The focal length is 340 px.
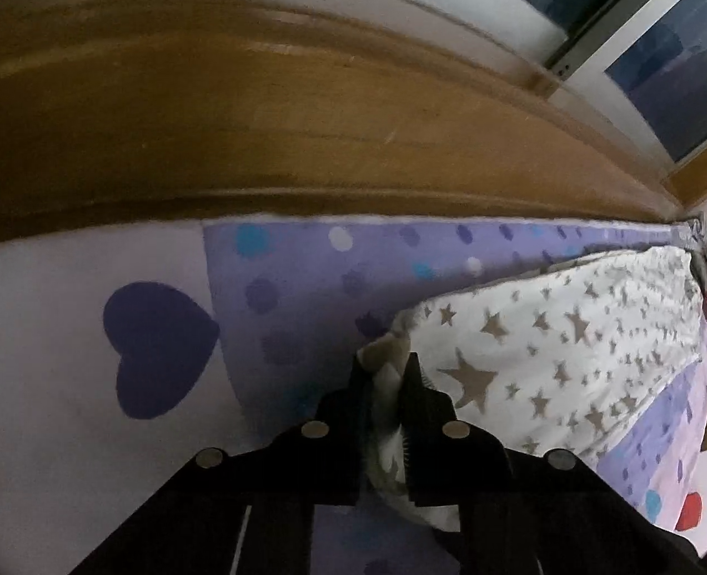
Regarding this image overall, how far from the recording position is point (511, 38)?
0.245 meters

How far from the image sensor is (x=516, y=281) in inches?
7.35

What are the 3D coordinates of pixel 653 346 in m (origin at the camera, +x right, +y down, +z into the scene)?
(0.334, 0.073, 0.268)

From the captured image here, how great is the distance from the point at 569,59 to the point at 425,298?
1.069ft

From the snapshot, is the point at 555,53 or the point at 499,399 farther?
the point at 555,53

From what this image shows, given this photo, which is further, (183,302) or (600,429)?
(600,429)

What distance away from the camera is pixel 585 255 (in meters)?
0.255

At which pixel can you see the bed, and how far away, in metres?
[299, 279], 0.134 metres

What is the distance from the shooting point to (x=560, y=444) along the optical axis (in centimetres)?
16.0

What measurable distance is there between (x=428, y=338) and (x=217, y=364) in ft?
0.293

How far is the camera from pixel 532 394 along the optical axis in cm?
16.3

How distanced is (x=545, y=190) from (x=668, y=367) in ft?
0.918

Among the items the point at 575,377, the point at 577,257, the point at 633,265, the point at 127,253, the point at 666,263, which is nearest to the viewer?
the point at 127,253

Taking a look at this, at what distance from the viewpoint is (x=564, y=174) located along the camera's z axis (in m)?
0.235

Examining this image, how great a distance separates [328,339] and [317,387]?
19mm

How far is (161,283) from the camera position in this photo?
0.109 meters

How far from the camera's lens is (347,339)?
13.2cm

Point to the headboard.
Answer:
(221, 124)

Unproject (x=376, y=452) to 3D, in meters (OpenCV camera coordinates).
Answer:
(0.007, 0.057, 0.108)
